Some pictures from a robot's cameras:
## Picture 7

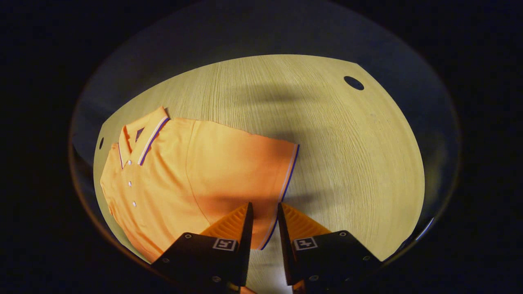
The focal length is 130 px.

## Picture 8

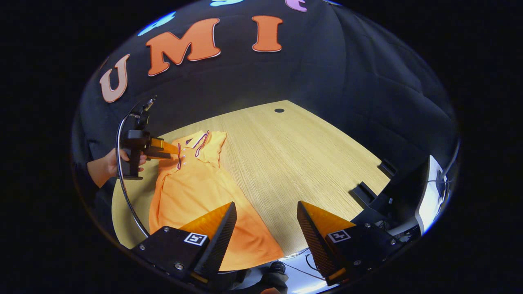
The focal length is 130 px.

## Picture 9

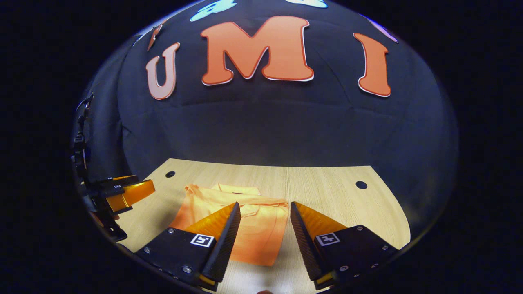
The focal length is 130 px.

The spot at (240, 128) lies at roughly 44 centimeters from the camera.
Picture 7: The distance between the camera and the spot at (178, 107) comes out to 18 centimeters.
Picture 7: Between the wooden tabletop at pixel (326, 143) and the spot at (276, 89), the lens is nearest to the wooden tabletop at pixel (326, 143).
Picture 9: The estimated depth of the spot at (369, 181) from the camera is 38 centimeters.
